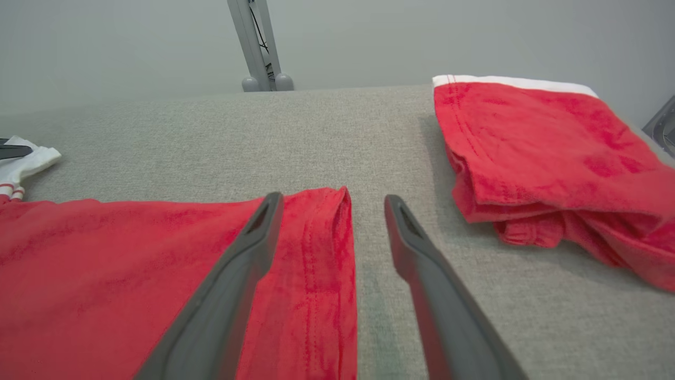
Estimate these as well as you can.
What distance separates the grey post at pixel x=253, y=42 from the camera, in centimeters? 53.7 cm
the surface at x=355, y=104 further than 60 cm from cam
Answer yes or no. no
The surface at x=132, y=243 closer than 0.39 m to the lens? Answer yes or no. yes
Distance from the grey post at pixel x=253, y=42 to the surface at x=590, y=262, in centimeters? 61.5 cm
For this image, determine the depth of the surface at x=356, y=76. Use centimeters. 58.3 cm
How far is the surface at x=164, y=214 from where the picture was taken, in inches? 7.0 in
